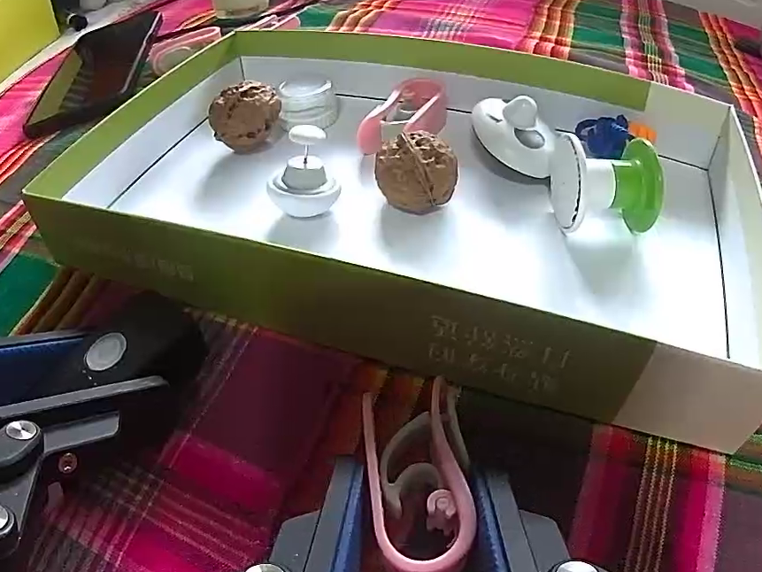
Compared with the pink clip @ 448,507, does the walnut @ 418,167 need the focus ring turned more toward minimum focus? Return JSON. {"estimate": "no"}
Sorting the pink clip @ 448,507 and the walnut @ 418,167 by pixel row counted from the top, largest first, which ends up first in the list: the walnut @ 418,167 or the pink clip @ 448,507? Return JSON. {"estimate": "the pink clip"}
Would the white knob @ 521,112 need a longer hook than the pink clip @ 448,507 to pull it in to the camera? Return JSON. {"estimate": "yes"}
